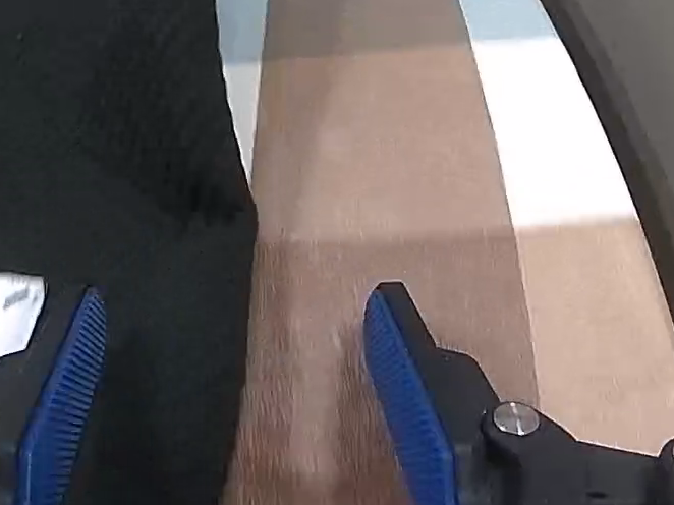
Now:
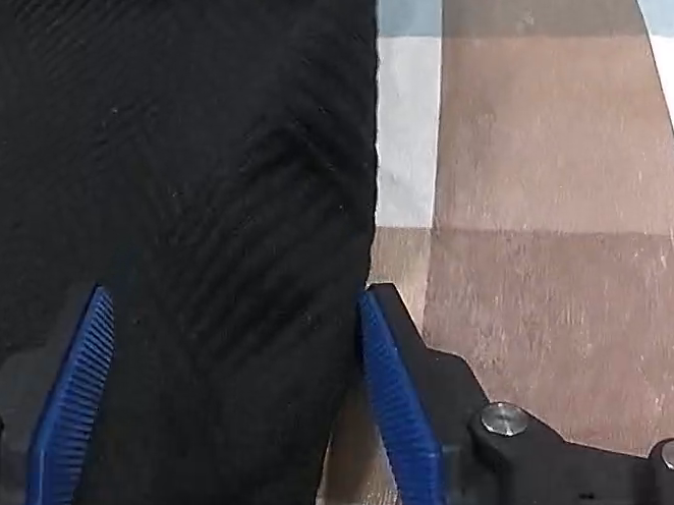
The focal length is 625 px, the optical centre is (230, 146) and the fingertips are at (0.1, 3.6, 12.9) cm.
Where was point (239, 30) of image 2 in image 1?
[95, 60]
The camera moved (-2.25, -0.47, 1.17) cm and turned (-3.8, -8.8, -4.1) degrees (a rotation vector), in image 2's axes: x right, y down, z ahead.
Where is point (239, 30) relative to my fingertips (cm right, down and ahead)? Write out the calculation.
In image 1: (95, 60)
Lens distortion: too large to triangulate
Estimated depth ~ 19.3 cm
Right of the camera = (x - centre x) * depth / focal length = (239 - 230) * 19.3 / 625 = 0.3 cm
Down from the camera = (y - centre y) * depth / focal length = (30 - 146) * 19.3 / 625 = -3.6 cm
From the fingertips = (right, down, depth) - fingertips = (0.3, -3.6, 19.3) - (0.1, 3.6, 12.9) = (0.2, -7.2, 6.4) cm
Would closing now pinch that exact spot? no
